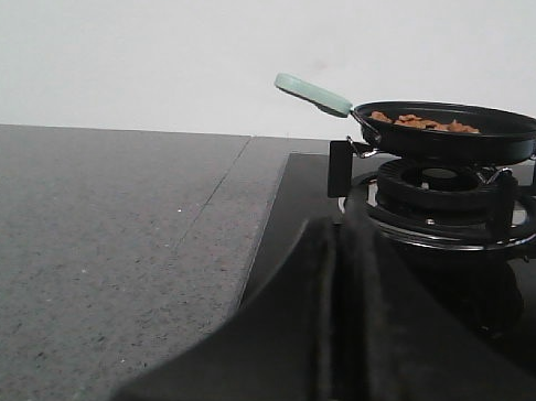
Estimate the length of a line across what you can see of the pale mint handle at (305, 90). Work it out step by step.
Real span: about 6.2 cm
Edge pixels: (276, 76), (348, 112)
Span in pixels = sqrt((348 - 276)^2 + (112 - 76)^2) = 80 px
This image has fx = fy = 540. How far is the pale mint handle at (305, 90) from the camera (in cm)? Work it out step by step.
Distance from the camera = focal length * real span / span in pixels = 540 * 6.2 / 80 = 41.9 cm
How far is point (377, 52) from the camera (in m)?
0.72
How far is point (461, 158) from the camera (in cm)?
40.2
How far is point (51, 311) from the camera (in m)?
0.31
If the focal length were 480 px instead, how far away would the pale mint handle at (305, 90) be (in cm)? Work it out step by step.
Distance from the camera = focal length * real span / span in pixels = 480 * 6.2 / 80 = 37.2 cm
